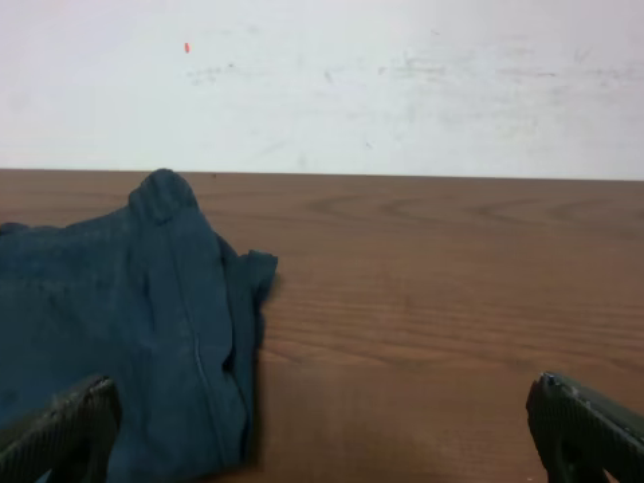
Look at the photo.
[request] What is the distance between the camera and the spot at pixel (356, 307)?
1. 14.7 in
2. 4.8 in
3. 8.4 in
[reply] 1
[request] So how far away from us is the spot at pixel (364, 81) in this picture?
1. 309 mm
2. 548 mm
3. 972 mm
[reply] 2
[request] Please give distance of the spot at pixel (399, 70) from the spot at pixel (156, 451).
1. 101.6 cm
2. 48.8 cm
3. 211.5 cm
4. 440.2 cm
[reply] 2
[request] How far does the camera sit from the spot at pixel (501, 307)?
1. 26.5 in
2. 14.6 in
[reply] 2
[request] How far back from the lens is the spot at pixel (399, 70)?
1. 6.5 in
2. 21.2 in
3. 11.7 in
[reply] 2
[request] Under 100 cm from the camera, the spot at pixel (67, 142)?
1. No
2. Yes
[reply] 2
